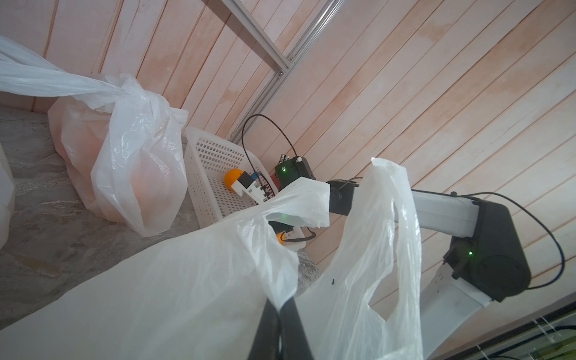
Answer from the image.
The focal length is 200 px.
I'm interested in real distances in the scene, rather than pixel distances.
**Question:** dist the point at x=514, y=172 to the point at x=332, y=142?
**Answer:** roughly 49.0 cm

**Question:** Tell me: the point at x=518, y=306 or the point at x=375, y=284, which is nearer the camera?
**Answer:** the point at x=375, y=284

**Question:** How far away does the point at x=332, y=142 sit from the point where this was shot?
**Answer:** roughly 71.1 cm

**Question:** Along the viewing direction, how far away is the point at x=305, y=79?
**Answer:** roughly 73.4 cm

